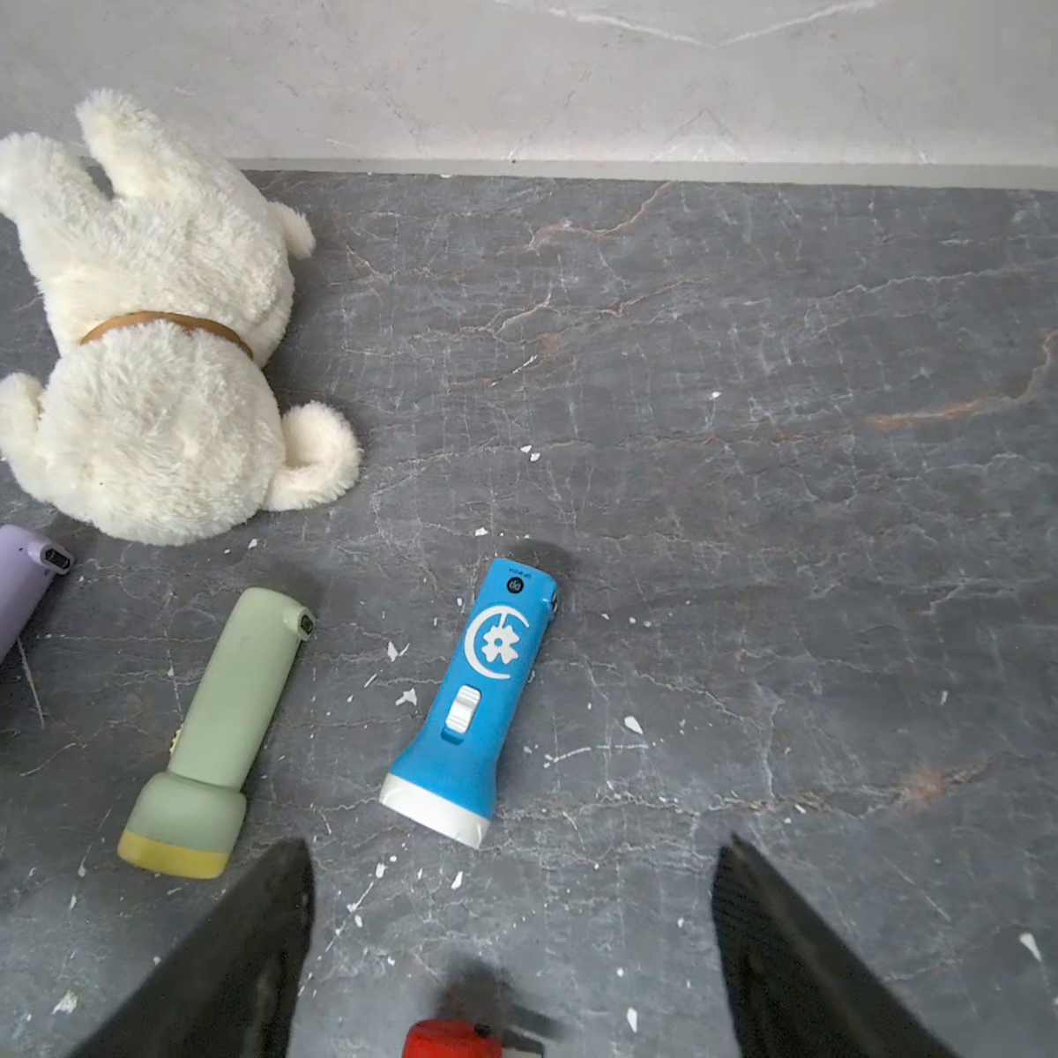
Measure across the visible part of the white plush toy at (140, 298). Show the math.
True size: about 24.0 cm
Edge pixels: (96, 93), (193, 540)
Size in the image = sqrt((193 - 96)^2 + (540 - 93)^2) = 457 px
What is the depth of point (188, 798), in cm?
25.8
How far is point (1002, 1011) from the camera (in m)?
0.22
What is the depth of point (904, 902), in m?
0.23
